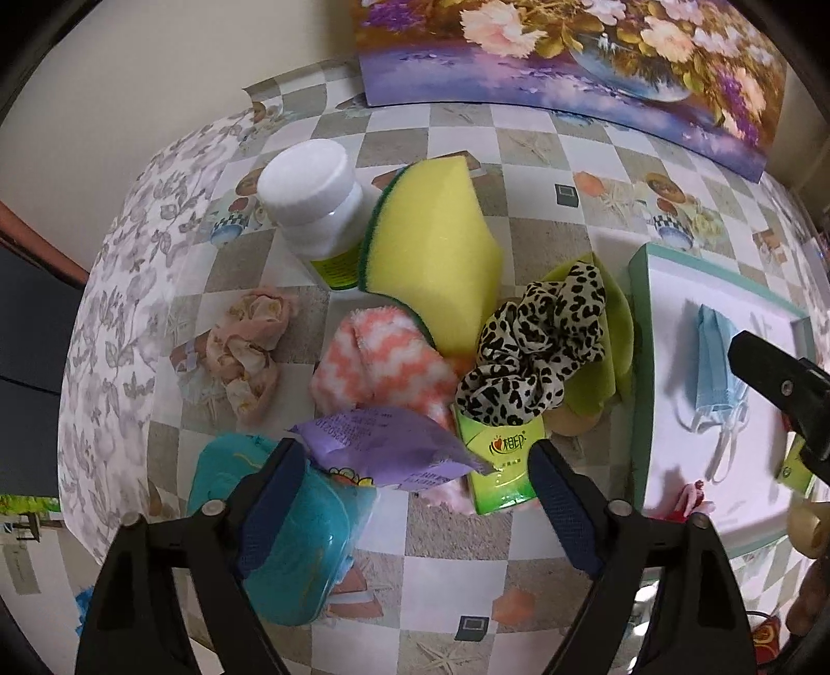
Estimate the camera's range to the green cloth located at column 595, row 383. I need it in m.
The green cloth located at column 595, row 383 sits about 0.146m away.
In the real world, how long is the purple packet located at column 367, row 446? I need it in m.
Roughly 0.089m at its longest.
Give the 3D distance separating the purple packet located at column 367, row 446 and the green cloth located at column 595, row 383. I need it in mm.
Approximately 119mm.
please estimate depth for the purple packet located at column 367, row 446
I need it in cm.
It's roughly 14.2cm from the lens.
